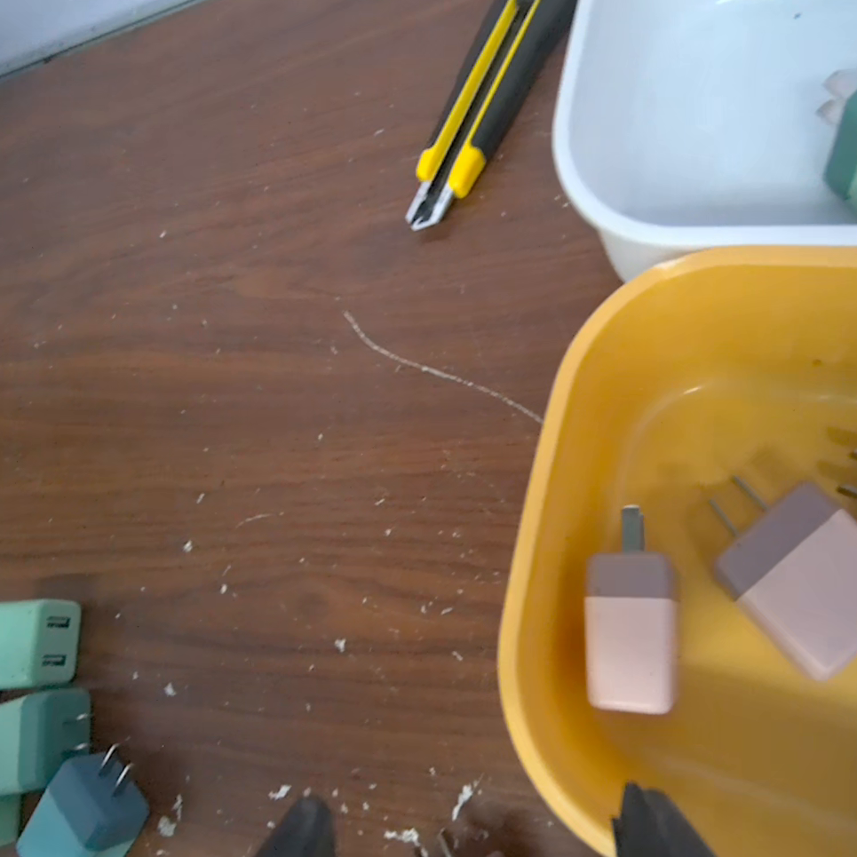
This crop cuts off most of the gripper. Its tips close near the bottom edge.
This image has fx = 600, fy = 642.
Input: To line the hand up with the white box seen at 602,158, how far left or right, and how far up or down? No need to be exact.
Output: right 6 cm and up 9 cm
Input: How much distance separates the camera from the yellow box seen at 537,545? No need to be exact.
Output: ~19 cm
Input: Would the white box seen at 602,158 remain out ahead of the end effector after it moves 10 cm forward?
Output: yes
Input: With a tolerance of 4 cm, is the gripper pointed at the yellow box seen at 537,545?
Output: yes
